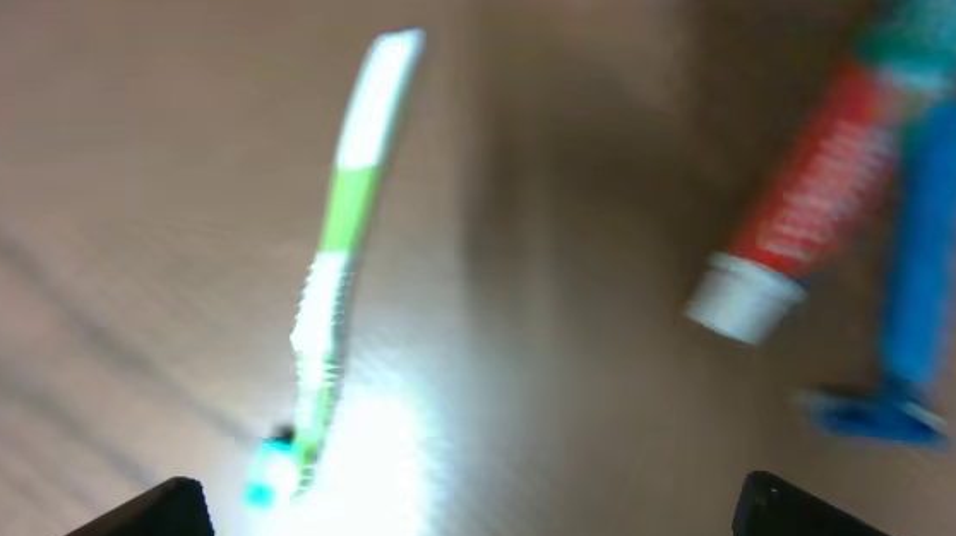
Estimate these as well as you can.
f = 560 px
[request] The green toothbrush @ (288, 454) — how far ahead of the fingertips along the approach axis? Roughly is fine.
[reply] Approximately 10 cm.
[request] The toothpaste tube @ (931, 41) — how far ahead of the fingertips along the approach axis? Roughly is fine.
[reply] Approximately 12 cm.
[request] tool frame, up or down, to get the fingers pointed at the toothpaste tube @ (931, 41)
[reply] Up.
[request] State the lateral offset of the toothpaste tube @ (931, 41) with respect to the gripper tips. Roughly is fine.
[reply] Right 15 cm.
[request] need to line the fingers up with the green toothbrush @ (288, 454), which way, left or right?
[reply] Left.
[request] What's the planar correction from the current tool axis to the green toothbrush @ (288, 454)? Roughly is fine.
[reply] Left 7 cm / down 8 cm.
